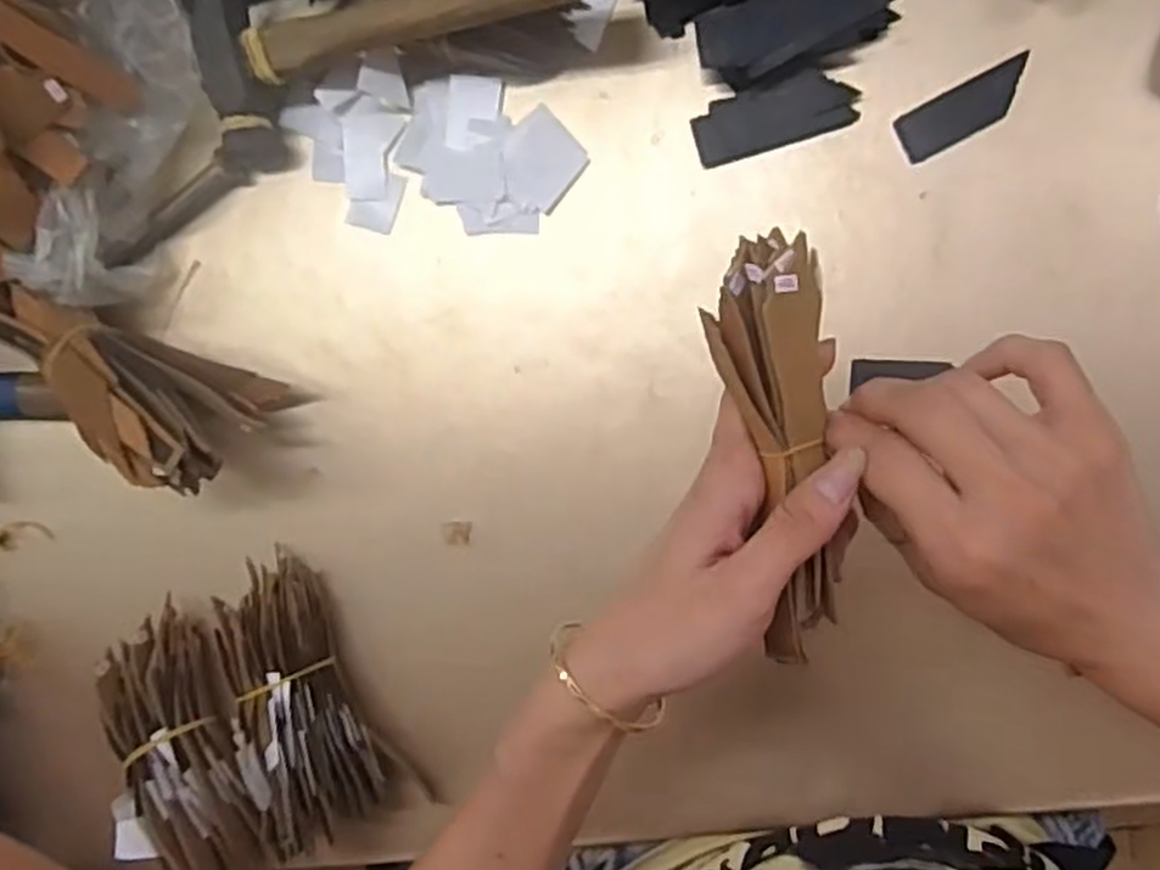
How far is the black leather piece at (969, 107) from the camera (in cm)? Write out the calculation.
Edge pixels: (893, 129), (1029, 59)
True span ≈ 7.1 cm
Span in pixels = √((1029 - 893)² + (129 - 59)²) = 153 px
Focal length ≈ 870 px
Depth = focal length × true span / span in pixels = 870 × 7.1 / 153 = 40.4 cm
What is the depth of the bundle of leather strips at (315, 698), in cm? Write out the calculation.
Edge pixels: (249, 562), (361, 822)
True span ≈ 14.3 cm
Span in pixels = √((361 - 249)² + (822 - 562)²) = 283 px
Depth = focal length × true span / span in pixels = 870 × 14.3 / 283 = 44.0 cm
